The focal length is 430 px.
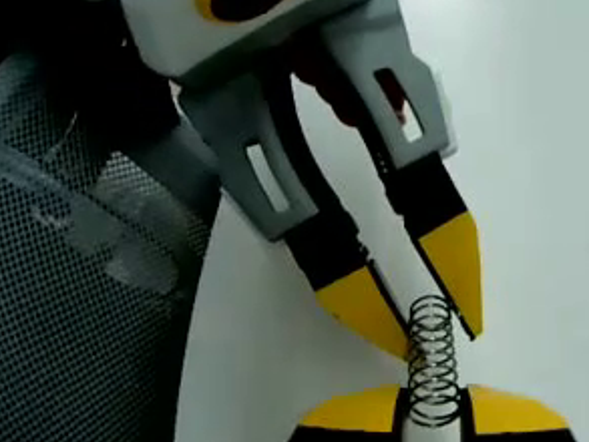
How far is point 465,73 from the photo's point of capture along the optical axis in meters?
0.306

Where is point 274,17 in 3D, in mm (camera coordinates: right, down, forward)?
(-7, -48, 94)

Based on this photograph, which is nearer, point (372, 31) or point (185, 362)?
point (372, 31)

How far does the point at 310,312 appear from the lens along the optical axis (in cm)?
23.0

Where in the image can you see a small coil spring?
[433, 362]

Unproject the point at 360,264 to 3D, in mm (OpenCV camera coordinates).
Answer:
(22, 15, 143)

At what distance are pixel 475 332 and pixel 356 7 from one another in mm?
121

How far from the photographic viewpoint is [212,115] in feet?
0.458

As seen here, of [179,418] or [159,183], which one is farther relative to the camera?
[159,183]

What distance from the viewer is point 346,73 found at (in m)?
0.130

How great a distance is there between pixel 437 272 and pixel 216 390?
14.5 centimetres

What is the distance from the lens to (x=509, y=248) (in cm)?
21.9

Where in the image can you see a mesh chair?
(27, 278)

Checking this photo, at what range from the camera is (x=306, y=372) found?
8.36 inches

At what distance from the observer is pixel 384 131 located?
0.133 metres

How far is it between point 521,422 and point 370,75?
110mm

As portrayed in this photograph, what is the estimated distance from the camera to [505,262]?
21.6 centimetres

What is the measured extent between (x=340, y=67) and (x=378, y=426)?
0.106 meters

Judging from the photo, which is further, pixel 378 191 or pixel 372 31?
pixel 378 191
